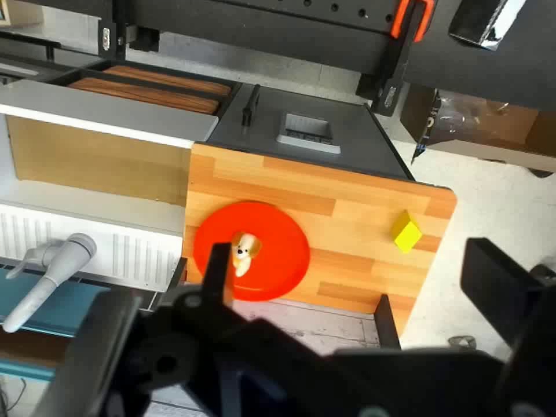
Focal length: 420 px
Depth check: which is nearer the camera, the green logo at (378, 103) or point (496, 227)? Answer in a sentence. No green logo in view, so I can't say.
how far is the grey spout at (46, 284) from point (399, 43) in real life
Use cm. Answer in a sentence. The grey spout at (46, 284) lies at a distance from point (399, 43) of about 52.8 centimetres.
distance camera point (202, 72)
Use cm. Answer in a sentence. From where the picture was taken, point (202, 72) is about 115.3 centimetres away.
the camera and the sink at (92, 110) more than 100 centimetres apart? No.
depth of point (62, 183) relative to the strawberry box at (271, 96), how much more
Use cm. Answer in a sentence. I can't find the strawberry box in this picture.
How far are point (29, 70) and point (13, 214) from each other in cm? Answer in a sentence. A straight line from point (29, 70) to point (13, 214) would be 29.1 centimetres long.
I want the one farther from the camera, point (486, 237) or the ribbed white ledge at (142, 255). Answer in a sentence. Between point (486, 237) and the ribbed white ledge at (142, 255), the object deeper in the scene is point (486, 237).
